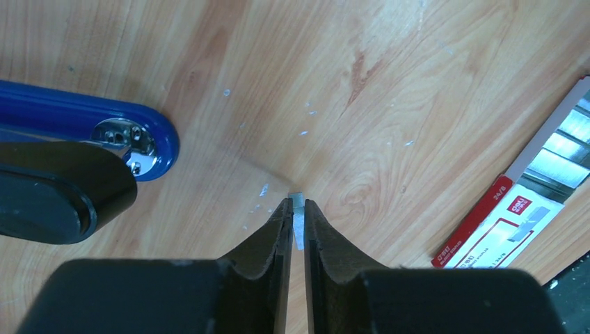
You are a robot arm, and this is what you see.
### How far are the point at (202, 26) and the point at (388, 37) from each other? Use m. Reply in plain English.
The distance separating the point at (202, 26) and the point at (388, 37) is roughly 0.078 m.

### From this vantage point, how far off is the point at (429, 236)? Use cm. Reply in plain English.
The distance from the camera to the point at (429, 236) is 18.3 cm.

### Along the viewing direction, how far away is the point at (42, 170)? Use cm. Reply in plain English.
The point at (42, 170) is at a depth of 8.5 cm.

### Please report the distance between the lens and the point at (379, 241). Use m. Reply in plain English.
The point at (379, 241) has a depth from the camera of 0.183 m.

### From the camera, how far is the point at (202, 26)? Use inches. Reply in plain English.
In camera coordinates, the point at (202, 26) has a depth of 4.8 in.

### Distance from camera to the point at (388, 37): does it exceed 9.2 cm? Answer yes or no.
yes

